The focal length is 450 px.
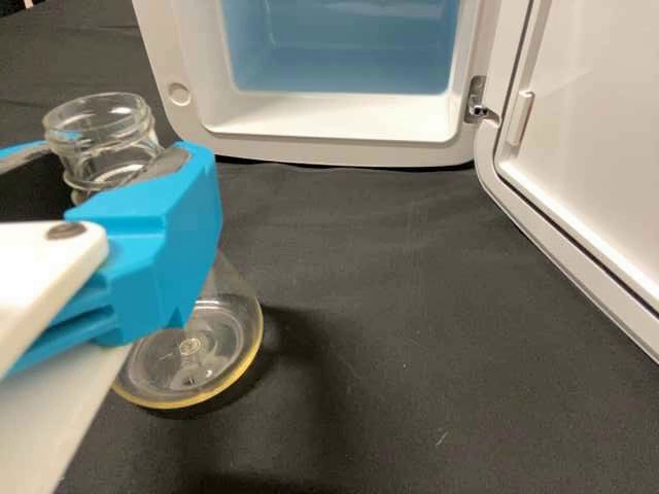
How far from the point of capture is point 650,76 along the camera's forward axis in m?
0.200

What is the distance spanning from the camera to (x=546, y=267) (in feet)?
0.918

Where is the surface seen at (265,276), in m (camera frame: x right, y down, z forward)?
(-0.039, 0.018, 0.286)

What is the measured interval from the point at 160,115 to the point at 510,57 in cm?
34.6

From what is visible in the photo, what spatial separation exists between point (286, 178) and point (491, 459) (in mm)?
253

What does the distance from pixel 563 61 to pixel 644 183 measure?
0.264 ft

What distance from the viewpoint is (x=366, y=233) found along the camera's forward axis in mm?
314

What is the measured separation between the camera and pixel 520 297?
10.34 inches

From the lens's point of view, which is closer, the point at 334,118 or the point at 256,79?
the point at 334,118

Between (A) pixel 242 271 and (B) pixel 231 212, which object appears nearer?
(A) pixel 242 271

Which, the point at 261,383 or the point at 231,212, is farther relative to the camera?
the point at 231,212

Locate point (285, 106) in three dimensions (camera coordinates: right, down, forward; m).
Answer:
(-0.036, -0.128, 0.408)

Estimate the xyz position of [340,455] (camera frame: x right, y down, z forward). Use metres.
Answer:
(0.007, 0.092, 0.199)

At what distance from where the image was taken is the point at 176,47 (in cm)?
33.3

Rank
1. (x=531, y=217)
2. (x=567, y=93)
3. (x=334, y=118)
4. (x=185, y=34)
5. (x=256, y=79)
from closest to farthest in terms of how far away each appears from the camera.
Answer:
(x=567, y=93) → (x=531, y=217) → (x=185, y=34) → (x=334, y=118) → (x=256, y=79)

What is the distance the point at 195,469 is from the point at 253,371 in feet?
0.173

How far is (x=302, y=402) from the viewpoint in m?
0.219

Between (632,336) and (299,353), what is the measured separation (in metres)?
0.174

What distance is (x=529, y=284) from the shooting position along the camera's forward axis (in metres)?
0.270

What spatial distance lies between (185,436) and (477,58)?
11.54 inches

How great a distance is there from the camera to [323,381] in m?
0.227

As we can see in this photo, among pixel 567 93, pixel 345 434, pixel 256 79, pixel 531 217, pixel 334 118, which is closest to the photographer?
pixel 345 434

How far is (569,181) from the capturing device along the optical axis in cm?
25.8
